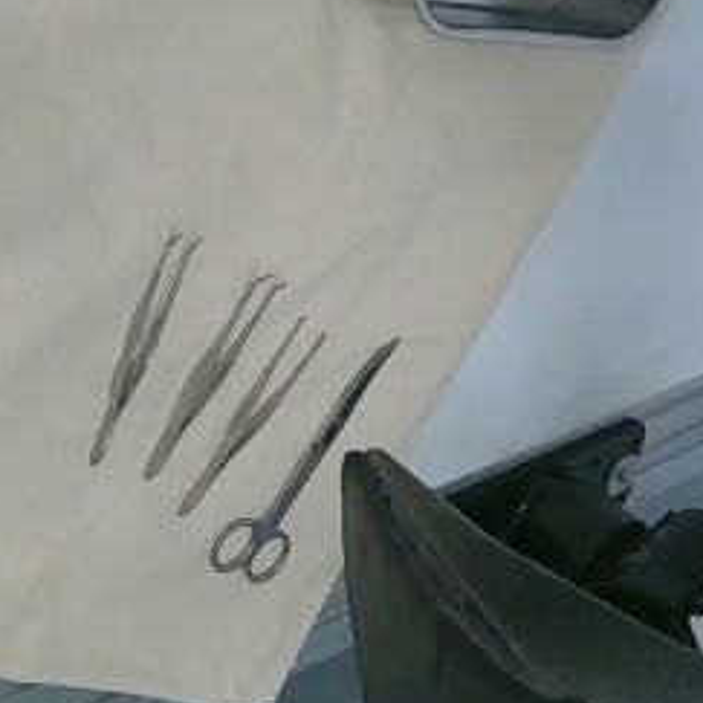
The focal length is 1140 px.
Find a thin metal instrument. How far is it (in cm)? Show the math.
Location: (157, 302)
Edge pixels: (89, 457), (185, 237)
Apparent size = √((185 - 89)² + (457 - 237)²) = 240 px
Real size ≈ 9.5 cm
Depth = focal length × real size / apparent size = 1140 × 9.5 / 240 = 45.1 cm
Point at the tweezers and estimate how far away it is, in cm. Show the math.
Location: (209, 374)
Edge pixels: (143, 476), (273, 275)
Apparent size = √((273 - 143)² + (476 - 275)²) = 239 px
Real size ≈ 10.0 cm
Depth = focal length × real size / apparent size = 1140 × 10.0 / 239 = 47.7 cm
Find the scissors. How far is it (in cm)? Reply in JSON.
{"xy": [241, 548], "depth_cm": 53.5}
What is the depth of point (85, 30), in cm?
37.4
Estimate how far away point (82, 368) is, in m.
0.433
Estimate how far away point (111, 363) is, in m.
0.440
